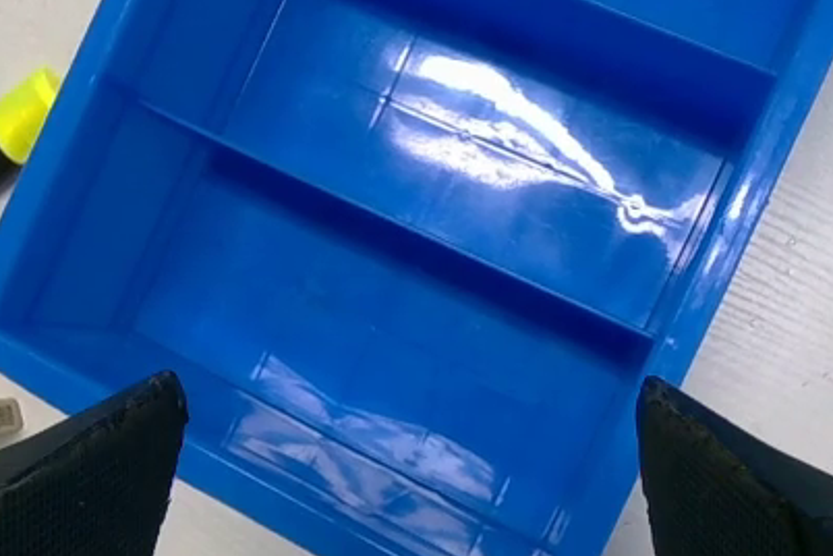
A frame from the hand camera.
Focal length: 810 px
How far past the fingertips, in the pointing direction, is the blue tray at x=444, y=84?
Still 175 millimetres.
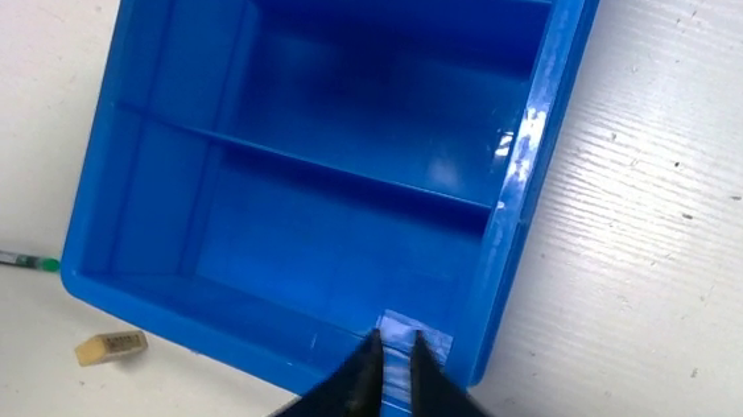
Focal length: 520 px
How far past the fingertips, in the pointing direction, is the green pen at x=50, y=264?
Still 149 millimetres.
